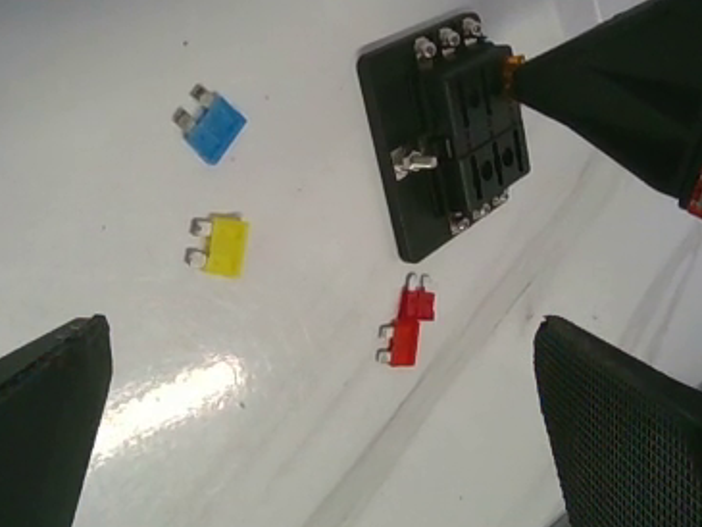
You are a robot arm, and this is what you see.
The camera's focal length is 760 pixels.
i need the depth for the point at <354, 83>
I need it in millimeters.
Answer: 274
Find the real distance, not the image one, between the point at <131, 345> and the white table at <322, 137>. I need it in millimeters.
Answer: 98
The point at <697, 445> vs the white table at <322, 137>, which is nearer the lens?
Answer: point at <697, 445>
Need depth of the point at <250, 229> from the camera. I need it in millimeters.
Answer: 252
